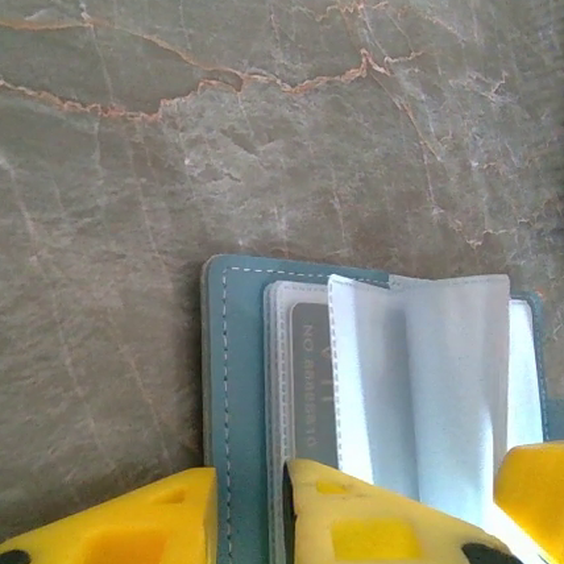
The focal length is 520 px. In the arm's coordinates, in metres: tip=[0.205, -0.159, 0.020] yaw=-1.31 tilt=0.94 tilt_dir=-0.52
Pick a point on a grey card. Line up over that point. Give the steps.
Grey card: at (312, 388)
Spot straight below the gripper: (238, 485)
Error right in the image ≈ 0.019 m
Error up in the image ≈ 0.019 m
Image right, in the arm's axes = (cos(yaw), sin(yaw)) = (cos(-1.31), sin(-1.31)) = (0.258, -0.966)
Image up, in the arm's axes = (-sin(yaw), cos(yaw)) = (0.966, 0.258)
Move = error right · image right + error up · image up = 0.019 · (0.258, -0.966) + 0.019 · (0.966, 0.258) = (0.023, -0.013) m
Target = tip + move = (0.205, -0.159) + (0.023, -0.013) = (0.228, -0.172) m
Distance to move = √(0.023² + (-0.013)²) = 0.026 m
Lined up to begin with (within 0.02 m)? 0.026 ≥ 0.02, so no
